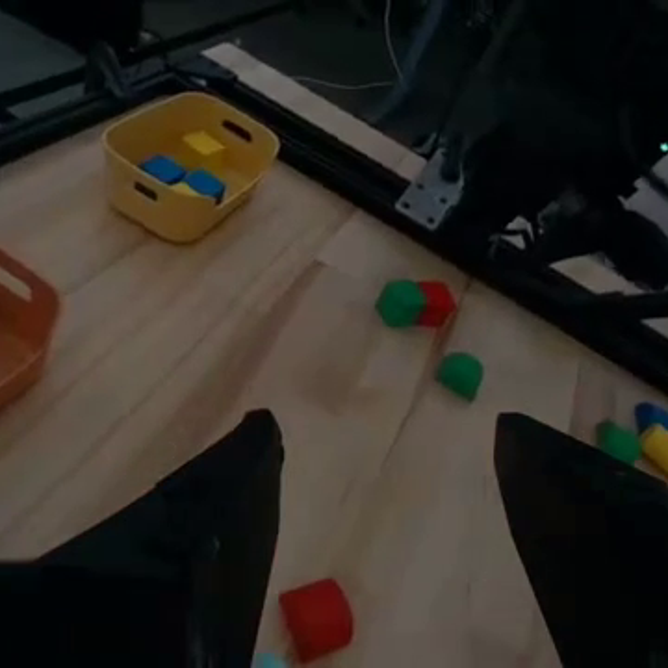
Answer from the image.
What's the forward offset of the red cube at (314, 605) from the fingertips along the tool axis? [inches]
6.4 inches.
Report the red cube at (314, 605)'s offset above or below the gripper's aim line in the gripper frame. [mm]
Down by 194 millimetres.
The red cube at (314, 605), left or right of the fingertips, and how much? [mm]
Left by 26 millimetres.
